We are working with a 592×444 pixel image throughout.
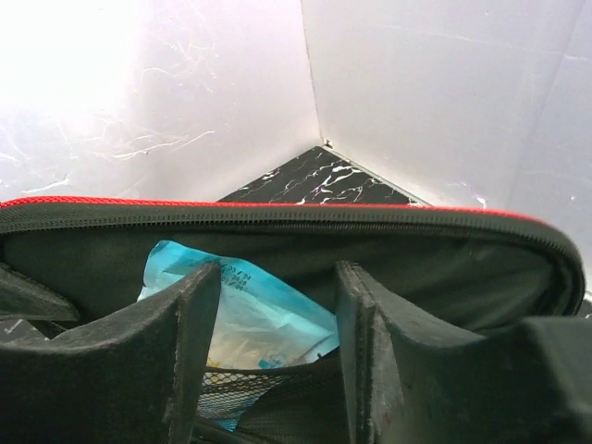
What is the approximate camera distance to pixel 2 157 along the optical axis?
1.547 feet

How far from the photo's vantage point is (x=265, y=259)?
0.474 feet

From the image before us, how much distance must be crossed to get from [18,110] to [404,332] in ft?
1.844

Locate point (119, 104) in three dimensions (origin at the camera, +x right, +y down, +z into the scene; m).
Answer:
(-0.255, -0.173, 0.520)

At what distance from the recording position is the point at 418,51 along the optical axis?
1.555 ft

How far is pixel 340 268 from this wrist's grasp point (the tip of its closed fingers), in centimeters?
2.9

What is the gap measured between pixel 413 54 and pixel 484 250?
42.7 cm

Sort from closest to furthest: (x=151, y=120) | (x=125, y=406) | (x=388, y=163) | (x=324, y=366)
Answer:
(x=125, y=406) → (x=324, y=366) → (x=151, y=120) → (x=388, y=163)

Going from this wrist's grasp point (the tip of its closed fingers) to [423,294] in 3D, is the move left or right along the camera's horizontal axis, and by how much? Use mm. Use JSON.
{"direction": "right", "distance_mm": 61}

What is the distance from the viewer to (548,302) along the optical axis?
0.156m

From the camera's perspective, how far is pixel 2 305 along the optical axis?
0.515 feet

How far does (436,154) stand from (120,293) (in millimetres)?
491

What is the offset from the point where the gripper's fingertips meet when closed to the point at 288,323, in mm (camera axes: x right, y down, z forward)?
(4, 27, 14)

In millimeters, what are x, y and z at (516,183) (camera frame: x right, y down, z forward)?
(275, -52, 450)

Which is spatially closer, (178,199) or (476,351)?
(476,351)

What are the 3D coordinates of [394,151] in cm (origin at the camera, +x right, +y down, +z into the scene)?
(16.2, -12.3, 60.2)

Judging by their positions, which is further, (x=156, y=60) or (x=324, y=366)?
(x=156, y=60)

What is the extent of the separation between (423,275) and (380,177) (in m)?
0.510

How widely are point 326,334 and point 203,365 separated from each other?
6.3 centimetres

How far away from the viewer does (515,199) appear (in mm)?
461

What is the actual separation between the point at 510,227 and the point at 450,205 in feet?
1.490

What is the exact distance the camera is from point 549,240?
0.421ft

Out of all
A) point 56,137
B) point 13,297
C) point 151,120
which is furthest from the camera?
point 151,120

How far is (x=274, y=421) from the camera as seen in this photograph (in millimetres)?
240

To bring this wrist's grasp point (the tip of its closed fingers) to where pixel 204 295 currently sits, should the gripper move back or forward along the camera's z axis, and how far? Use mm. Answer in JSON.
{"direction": "back", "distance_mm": 23}

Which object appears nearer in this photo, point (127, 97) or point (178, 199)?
point (127, 97)

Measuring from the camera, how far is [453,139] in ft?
1.628
